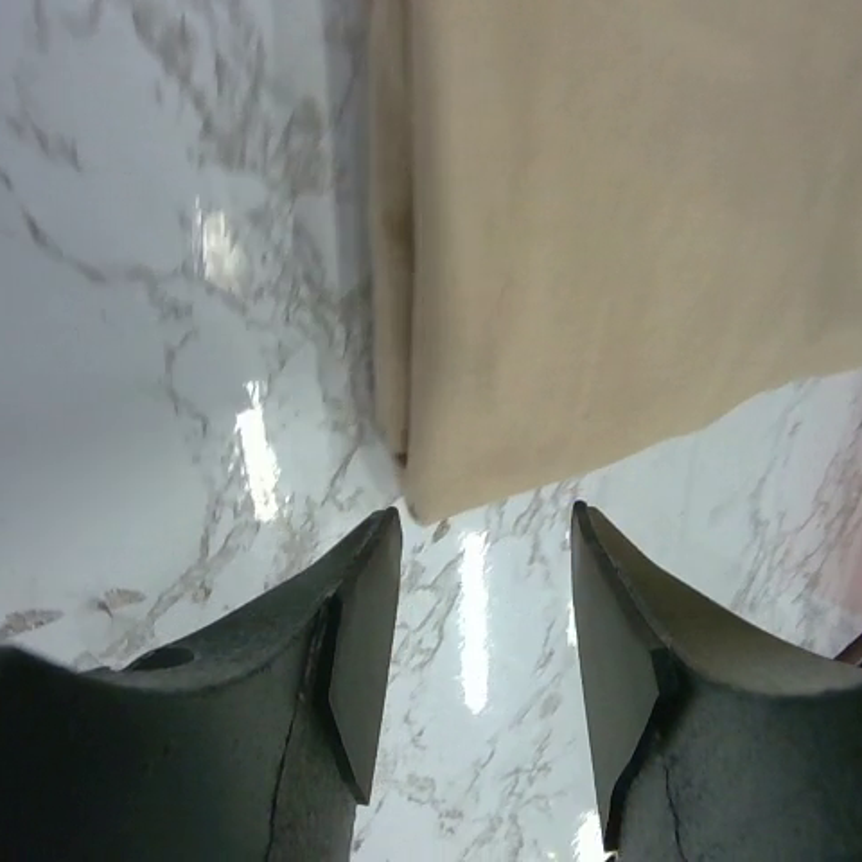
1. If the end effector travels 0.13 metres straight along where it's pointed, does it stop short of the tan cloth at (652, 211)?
no
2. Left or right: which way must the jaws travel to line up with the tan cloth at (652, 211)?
To reach the tan cloth at (652, 211), the hand has to go right.
